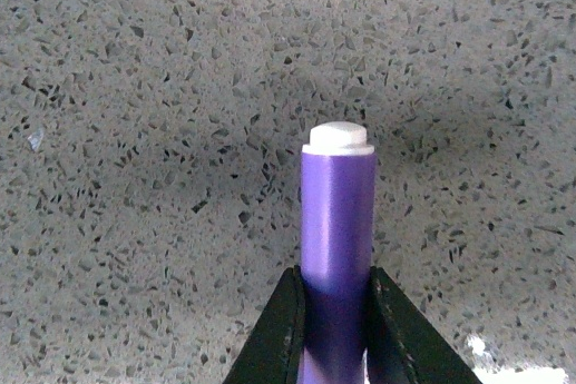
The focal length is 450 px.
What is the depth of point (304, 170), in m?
0.092
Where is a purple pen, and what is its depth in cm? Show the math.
Position in the image: (338, 157)
Edges: (306, 287), (366, 289)
Size in pixels = sqrt((366 - 306)^2 + (289 - 287)^2) = 60 px
Physical size: about 1.2 cm
Depth = focal length * physical size / size in pixels = 450 * 1.2 / 60 = 9.0 cm
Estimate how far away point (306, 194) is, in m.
0.091
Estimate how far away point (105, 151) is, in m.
0.106
